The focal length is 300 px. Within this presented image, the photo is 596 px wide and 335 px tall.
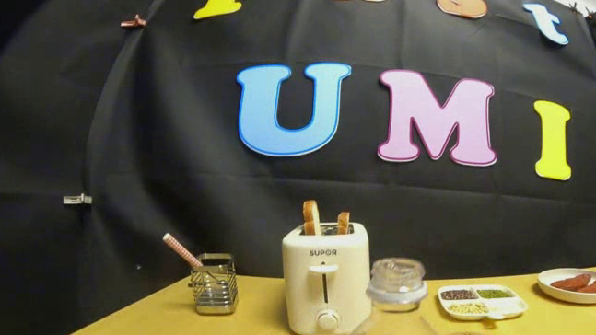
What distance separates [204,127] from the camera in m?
0.794

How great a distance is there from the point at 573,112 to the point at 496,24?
475 mm

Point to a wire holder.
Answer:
[214,283]

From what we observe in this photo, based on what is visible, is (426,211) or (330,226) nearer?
(330,226)

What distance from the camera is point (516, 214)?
2.287 feet

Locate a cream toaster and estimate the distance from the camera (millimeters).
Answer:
[326,278], 364 millimeters

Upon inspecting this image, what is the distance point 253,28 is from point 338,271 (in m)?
0.842

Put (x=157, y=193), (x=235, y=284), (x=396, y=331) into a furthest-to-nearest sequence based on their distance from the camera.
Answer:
(x=157, y=193)
(x=235, y=284)
(x=396, y=331)

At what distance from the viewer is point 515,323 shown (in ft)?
1.046

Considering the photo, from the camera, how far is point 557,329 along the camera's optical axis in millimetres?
263

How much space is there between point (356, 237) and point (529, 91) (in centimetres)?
86.4

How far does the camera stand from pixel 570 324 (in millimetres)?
267

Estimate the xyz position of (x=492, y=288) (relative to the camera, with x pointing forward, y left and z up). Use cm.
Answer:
(47.4, -38.8, -27.9)

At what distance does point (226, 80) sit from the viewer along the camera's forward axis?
2.689ft

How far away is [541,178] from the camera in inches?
28.02

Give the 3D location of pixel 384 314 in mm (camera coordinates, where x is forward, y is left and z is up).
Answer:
(126, -39, -82)

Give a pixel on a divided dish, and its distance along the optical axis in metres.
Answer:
[482,301], 0.405 metres

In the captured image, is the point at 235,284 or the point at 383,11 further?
the point at 383,11

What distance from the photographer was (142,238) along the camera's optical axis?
76.5cm

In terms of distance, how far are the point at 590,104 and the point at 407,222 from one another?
96.2cm
